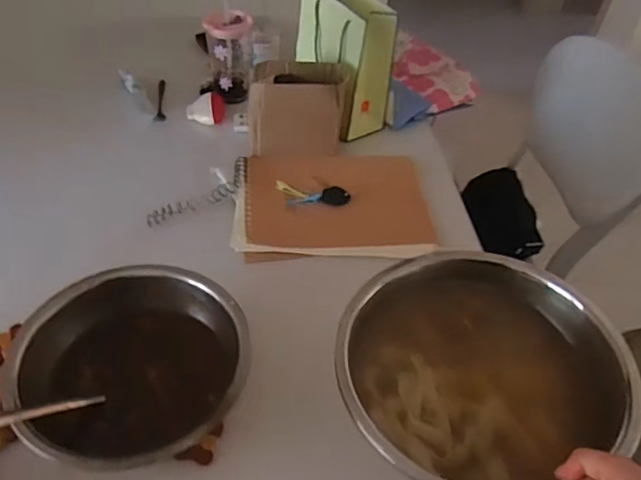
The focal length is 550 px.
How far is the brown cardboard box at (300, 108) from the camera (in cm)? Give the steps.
Opposite edges: (247, 102), (349, 102)
Actual size ≈ 17.0 cm
Apparent size = 349 − 247 = 102 px
Depth = focal length × actual size ÷ apparent size = 550 × 17.0 ÷ 102 = 91.7 cm
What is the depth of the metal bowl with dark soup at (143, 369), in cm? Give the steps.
Opposite edges: (0, 373), (249, 373)
Actual size ≈ 26.3 cm
Apparent size = 249 − 0 = 249 px
Depth = focal length × actual size ÷ apparent size = 550 × 26.3 ÷ 249 = 58.1 cm
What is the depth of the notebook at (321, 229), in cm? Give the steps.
Opposite edges: (234, 210), (430, 210)
Actual size ≈ 30.6 cm
Apparent size = 430 − 234 = 196 px
Depth = focal length × actual size ÷ apparent size = 550 × 30.6 ÷ 196 = 85.9 cm
